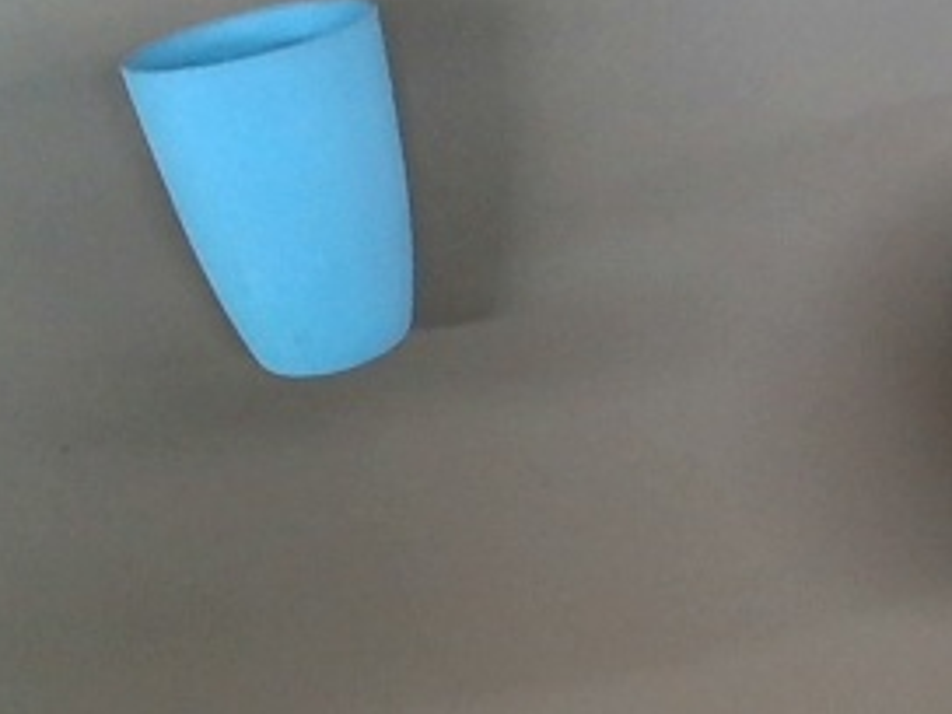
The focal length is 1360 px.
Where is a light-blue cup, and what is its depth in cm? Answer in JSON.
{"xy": [267, 110], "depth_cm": 39.3}
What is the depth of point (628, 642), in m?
0.531
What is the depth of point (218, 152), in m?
0.398
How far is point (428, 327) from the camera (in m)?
0.485
